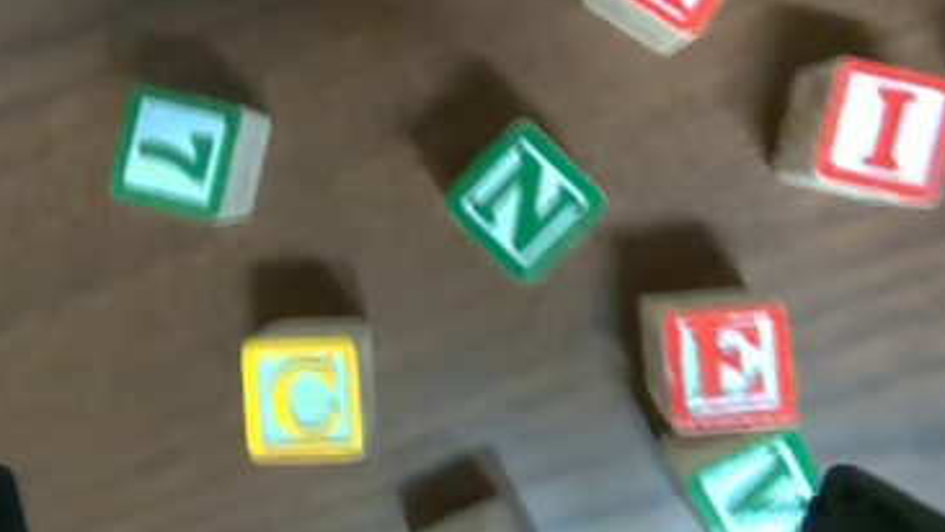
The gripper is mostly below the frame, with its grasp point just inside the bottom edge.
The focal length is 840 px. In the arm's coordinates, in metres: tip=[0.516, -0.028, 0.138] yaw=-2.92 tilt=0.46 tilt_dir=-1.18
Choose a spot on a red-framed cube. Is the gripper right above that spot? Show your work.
Red-framed cube: pixel (894, 104)
Spot straight below the gripper: (445, 334)
Offset right in the image: about 0.107 m
Offset up in the image: about 0.061 m
Image right, in the arm's axes = (cos(yaw), sin(yaw)) = (cos(-2.92), sin(-2.92)) = (-0.976, -0.220)
Image up, in the arm's axes = (-sin(yaw), cos(yaw)) = (0.220, -0.976)
Move = offset right * image right + offset up * image up = 0.107 * (-0.976, -0.220) + 0.061 * (0.220, -0.976) = (-0.091, -0.083) m
New position = tip + move = (0.516, -0.028) + (-0.091, -0.083) = (0.425, -0.111) m
Distance to move = sqrt((-0.091)^2 + (-0.083)^2) = 0.123 m
Lined up (within 0.02 m)? 0.123 >= 0.02, so no
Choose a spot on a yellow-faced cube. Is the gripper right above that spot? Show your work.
Yellow-faced cube: pixel (308, 406)
Spot straight below the gripper: (445, 334)
Offset right in the image: about -0.033 m
Offset up in the image: about -0.015 m
Image right, in the arm's axes = (cos(yaw), sin(yaw)) = (cos(-2.92), sin(-2.92)) = (-0.976, -0.220)
Image up, in the arm's axes = (-sin(yaw), cos(yaw)) = (0.220, -0.976)
Move = offset right * image right + offset up * image up = -0.033 * (-0.976, -0.220) + (-0.015) * (0.220, -0.976) = (0.029, 0.022) m
New position = tip + move = (0.516, -0.028) + (0.029, 0.022) = (0.545, -0.006) m
Distance to move = sqrt(0.029^2 + 0.022^2) = 0.036 m
Lined up (within 0.02 m)? 0.036 >= 0.02, so no
